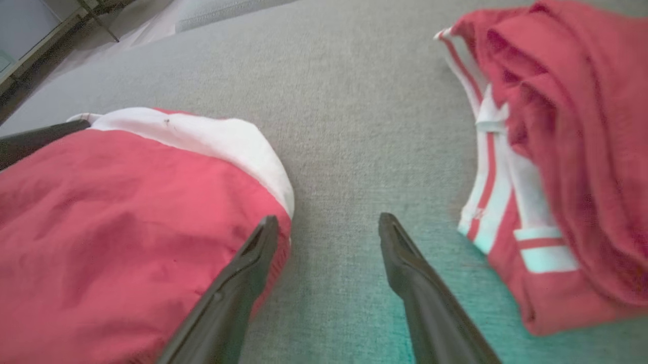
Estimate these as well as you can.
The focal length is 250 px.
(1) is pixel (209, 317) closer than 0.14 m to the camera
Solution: Yes
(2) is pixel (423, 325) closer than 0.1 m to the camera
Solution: Yes
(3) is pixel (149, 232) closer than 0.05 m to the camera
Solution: No
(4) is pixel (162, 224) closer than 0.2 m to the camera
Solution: Yes
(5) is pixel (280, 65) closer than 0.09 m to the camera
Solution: No
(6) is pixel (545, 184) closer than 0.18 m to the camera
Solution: Yes
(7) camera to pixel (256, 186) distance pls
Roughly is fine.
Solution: 0.13 m
